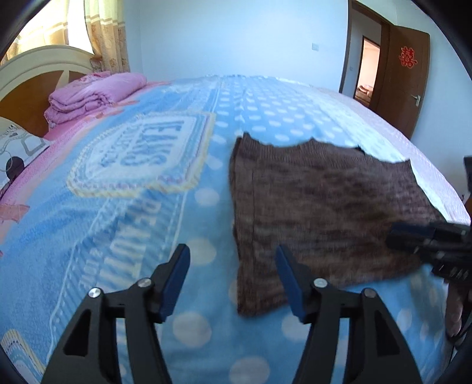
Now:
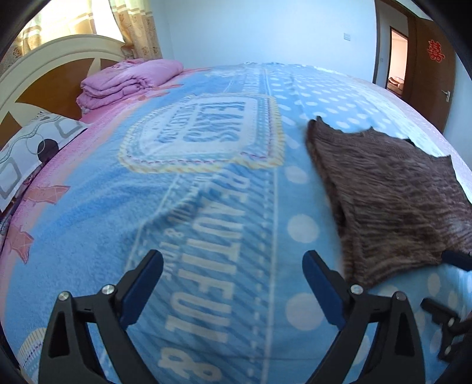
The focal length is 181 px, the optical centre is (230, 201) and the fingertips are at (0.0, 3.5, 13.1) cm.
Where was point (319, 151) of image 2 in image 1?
[236, 169]
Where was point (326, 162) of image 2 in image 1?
[238, 181]
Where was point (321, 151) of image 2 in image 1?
[238, 170]
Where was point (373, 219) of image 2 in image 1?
[281, 239]
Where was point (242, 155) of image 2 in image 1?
[159, 180]
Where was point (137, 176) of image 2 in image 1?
[78, 200]
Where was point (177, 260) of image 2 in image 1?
[96, 275]
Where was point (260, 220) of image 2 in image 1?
[161, 242]
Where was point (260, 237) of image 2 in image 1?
[157, 259]
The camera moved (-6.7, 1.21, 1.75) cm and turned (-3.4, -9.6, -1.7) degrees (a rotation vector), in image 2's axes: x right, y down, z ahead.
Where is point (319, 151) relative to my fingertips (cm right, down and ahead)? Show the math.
Match in image 1: (236, 169)
Lens distortion: too large to triangulate
Depth ≈ 21.8 cm
Right of the camera ≈ 12.1 cm
Down from the camera ≈ -6.8 cm
From the fingertips = (right, down, depth) − fingertips = (12.1, -6.8, 21.8) − (0.0, 3.5, 13.1) = (12.1, -10.3, 8.7) cm
Is that point where the fingertips would close? no
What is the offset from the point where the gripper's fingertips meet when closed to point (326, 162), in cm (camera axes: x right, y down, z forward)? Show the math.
Match in image 1: (238, 181)
Lens distortion: too large to triangulate
Depth ≈ 20.4 cm
Right of the camera ≈ 12.2 cm
Down from the camera ≈ -5.0 cm
From the fingertips = (right, down, depth) − fingertips = (12.2, -5.0, 20.4) − (0.0, 3.5, 13.1) = (12.2, -8.5, 7.3) cm
Is that point where the fingertips would close? no
